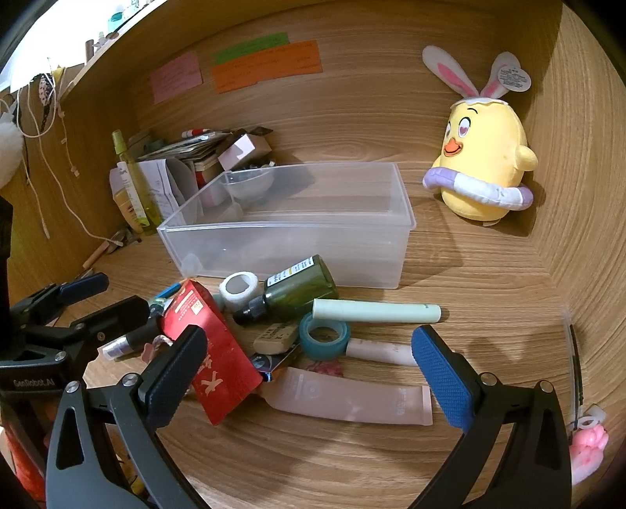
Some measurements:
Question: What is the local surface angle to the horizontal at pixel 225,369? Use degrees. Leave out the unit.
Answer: 8

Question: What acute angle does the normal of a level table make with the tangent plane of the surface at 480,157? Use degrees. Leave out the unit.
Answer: 26

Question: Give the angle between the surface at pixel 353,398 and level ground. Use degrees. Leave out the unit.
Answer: 9

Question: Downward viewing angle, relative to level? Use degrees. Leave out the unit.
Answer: 38

